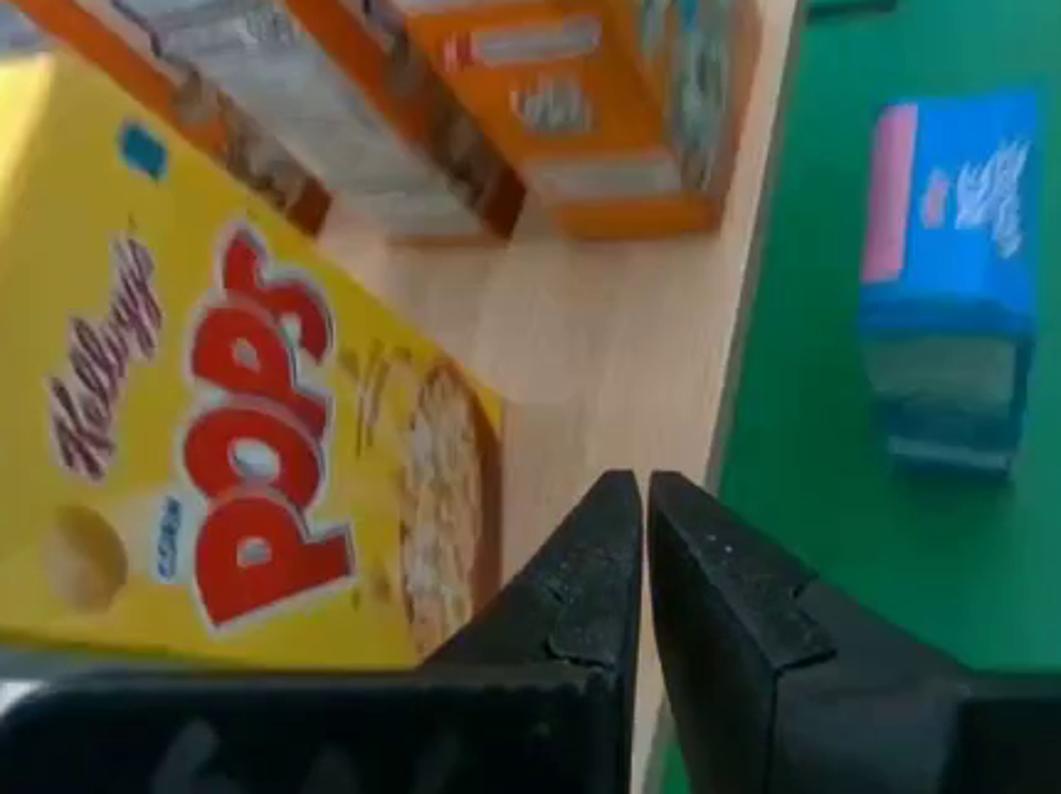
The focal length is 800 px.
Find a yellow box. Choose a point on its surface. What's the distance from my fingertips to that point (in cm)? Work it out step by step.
Where the fingertips would meet: at (644, 505), depth ≈ 11.0 cm
Yellow box: at (144, 408), depth ≈ 10.0 cm
Forward = object depth − fingertip depth = 10.0 − 11.0 = -1.0 cm
Right of the fingertips ≈ -6.4 cm
Down from the fingertips ≈ -1.4 cm
Straight-line distance = √(forward² + right² + down²) = √((-1.0)² + (-6.4)² + (-1.4)²) = 6.6 cm
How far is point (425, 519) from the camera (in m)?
0.154
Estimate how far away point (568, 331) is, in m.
0.201
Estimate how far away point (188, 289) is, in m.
0.110
